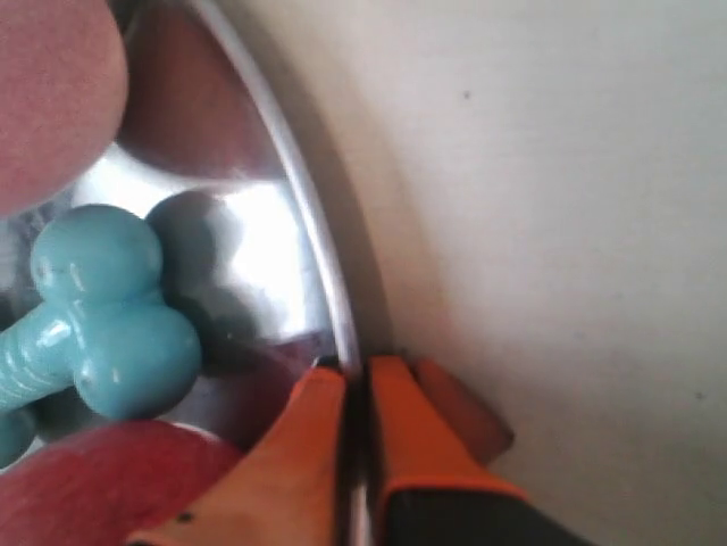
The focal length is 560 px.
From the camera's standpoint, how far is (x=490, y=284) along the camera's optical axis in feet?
0.32

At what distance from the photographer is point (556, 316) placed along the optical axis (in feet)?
0.30

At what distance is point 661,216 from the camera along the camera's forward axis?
7.9cm

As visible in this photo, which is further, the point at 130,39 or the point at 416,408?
the point at 130,39

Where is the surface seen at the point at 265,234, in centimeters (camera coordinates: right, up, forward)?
(-2.1, 0.3, 12.2)

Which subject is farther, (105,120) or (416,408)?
(105,120)

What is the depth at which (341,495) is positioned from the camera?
69 mm

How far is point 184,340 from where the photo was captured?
12.5 centimetres

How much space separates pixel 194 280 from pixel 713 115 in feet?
0.36

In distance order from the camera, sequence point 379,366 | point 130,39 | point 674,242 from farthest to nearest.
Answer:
point 130,39
point 379,366
point 674,242

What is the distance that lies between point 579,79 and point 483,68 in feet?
0.05

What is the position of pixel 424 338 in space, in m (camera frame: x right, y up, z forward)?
(0.012, -0.017, 0.108)

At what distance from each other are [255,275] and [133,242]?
2.7 cm

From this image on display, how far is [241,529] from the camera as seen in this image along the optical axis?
60 mm

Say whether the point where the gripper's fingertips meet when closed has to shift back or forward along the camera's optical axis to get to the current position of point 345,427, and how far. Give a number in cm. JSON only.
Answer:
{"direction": "back", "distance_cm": 3.3}

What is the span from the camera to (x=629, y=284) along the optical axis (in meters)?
0.08

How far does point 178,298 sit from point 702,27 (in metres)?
0.12

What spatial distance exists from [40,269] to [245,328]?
1.76 inches

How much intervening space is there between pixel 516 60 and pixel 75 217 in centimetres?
9.5

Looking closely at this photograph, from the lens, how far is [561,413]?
0.10 m

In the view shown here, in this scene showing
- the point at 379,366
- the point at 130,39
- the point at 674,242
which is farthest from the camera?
the point at 130,39

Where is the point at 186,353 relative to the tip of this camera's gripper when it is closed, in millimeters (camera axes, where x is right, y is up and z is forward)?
(-38, 9, 5)

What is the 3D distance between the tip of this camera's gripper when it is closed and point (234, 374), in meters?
0.04

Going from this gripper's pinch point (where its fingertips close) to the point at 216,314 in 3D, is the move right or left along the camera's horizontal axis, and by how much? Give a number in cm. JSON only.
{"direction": "left", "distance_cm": 3.5}

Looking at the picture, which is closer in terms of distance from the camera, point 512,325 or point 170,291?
point 512,325

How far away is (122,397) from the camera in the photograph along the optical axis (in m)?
0.12

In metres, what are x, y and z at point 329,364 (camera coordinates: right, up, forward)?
(-0.007, -0.023, 0.114)
